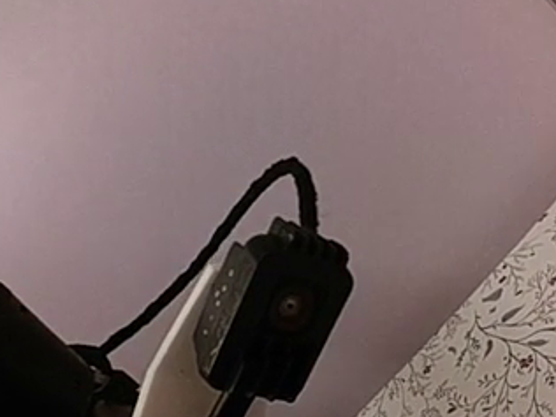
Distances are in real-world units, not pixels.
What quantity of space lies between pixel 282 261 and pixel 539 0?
0.72 metres

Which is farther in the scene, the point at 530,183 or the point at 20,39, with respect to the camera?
the point at 530,183

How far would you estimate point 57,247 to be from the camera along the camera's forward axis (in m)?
0.73

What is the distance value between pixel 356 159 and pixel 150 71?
10.85 inches

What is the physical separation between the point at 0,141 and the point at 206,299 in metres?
0.64

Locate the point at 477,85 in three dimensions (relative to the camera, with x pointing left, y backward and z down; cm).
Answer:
(-25.3, -73.3, -16.1)

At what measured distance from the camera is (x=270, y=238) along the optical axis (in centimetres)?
17.3

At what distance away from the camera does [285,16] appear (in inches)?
28.11

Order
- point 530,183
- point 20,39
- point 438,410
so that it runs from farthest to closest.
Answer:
point 530,183, point 20,39, point 438,410

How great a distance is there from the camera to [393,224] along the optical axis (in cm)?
74.6

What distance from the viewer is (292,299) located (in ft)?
0.58

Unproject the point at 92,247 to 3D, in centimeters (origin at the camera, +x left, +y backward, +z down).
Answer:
(23.4, -73.4, 4.6)

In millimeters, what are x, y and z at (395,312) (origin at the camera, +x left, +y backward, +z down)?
(-150, -757, 134)

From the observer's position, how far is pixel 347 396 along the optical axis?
767 mm

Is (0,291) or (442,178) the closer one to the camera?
(0,291)

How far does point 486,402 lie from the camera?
0.52m

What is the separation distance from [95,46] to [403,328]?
1.739ft

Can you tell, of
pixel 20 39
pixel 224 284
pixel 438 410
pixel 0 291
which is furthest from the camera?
pixel 20 39

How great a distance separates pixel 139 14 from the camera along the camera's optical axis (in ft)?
2.31

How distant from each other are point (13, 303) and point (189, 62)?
20.96 inches

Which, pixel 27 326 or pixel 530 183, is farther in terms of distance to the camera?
pixel 530 183

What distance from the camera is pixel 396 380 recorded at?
698mm

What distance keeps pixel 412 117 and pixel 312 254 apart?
1.944 feet
